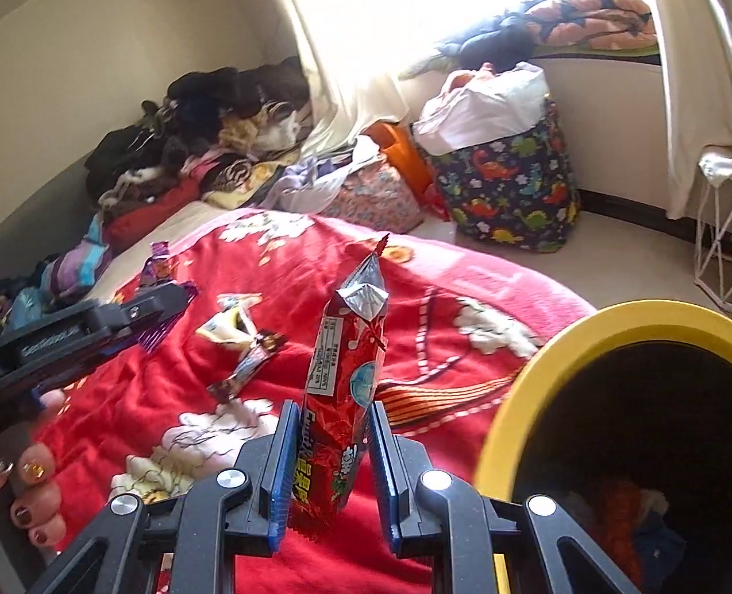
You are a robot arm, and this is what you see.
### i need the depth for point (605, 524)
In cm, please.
approximately 16.1 centimeters

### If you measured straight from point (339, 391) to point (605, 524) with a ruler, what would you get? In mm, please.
approximately 220 millimeters

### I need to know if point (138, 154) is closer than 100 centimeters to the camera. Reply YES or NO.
NO

